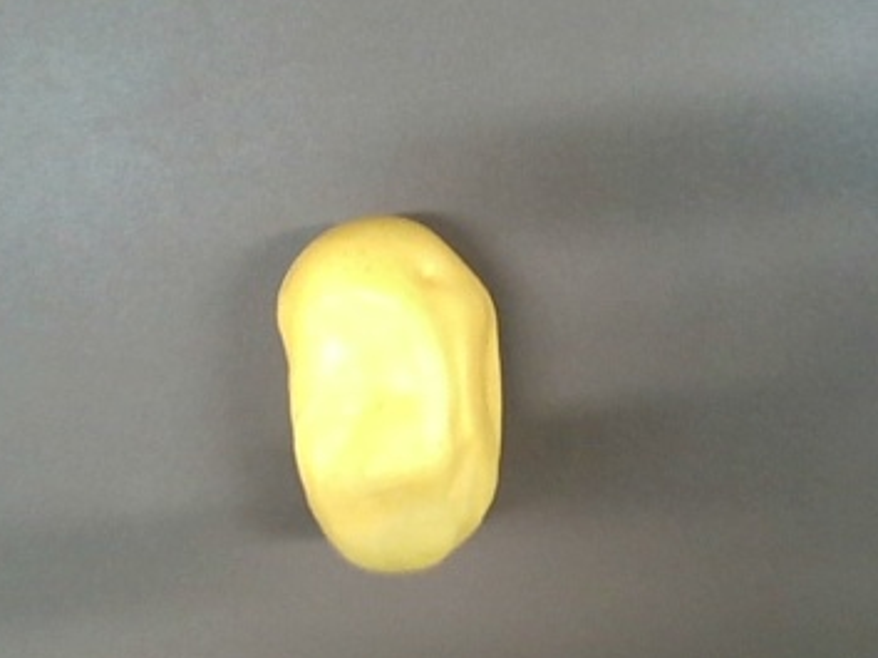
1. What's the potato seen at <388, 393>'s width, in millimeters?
53 millimeters.
